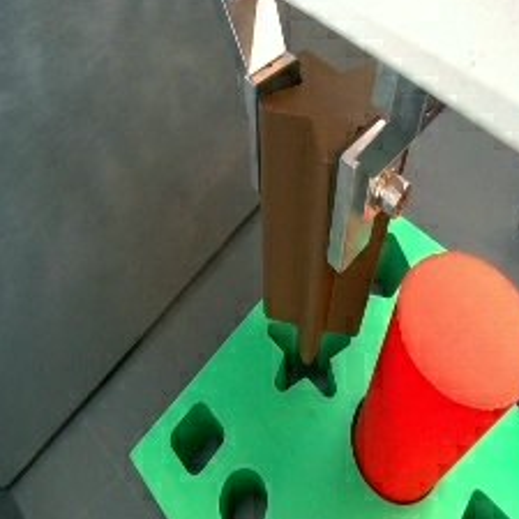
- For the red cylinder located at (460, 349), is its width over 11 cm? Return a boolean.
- False
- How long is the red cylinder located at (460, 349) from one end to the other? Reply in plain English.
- Probably 10.7 cm.
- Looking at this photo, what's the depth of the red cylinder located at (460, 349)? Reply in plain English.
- 12.5 cm, roughly.
